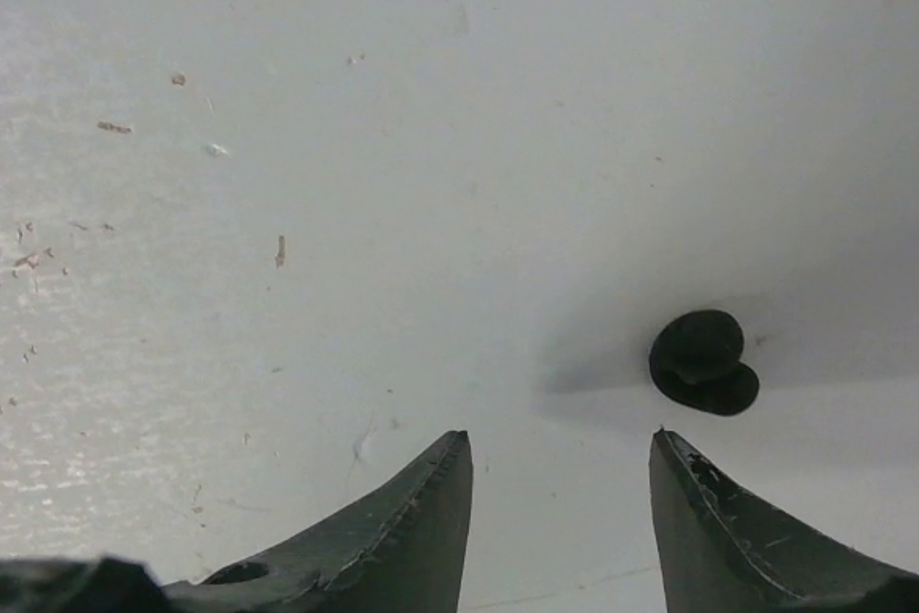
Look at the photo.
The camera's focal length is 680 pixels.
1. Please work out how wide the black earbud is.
0.8 inches.
